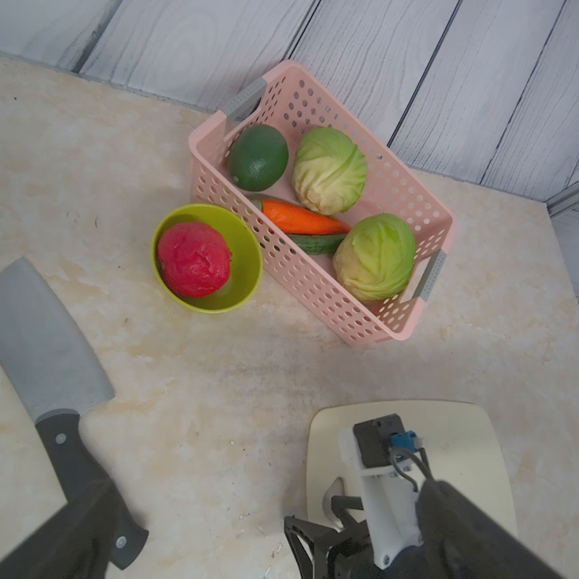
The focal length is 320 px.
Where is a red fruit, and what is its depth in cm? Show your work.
Position in the image: (194, 256)
Opposite edges: (158, 260), (230, 260)
Apparent span = 230 - 158 = 72 px
Real span: about 6.6 cm
Depth = focal length * real span / apparent span = 320 * 6.6 / 72 = 29.3 cm
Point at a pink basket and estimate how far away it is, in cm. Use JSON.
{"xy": [297, 107], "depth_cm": 43.3}
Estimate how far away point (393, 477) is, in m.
0.227
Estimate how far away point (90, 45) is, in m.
0.377
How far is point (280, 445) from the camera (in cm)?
33.9
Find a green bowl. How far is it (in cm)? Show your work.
Position in the image: (236, 292)
Opposite edges: (165, 217), (248, 299)
Apparent span = sqrt((248 - 165)^2 + (299 - 217)^2) = 117 px
Real span: about 11.3 cm
Depth = focal length * real span / apparent span = 320 * 11.3 / 117 = 30.9 cm
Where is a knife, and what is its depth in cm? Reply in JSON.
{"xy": [36, 340], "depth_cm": 29.2}
